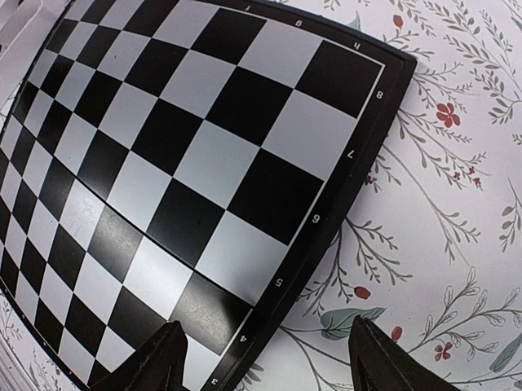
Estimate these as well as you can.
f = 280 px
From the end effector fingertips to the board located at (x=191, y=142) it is 9.1 cm.
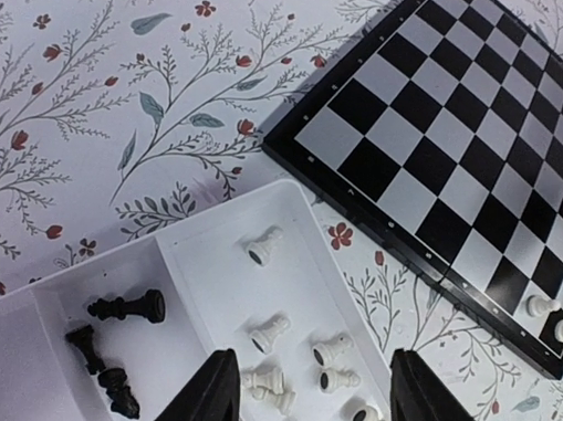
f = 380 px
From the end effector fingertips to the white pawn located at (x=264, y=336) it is 11.3 cm.
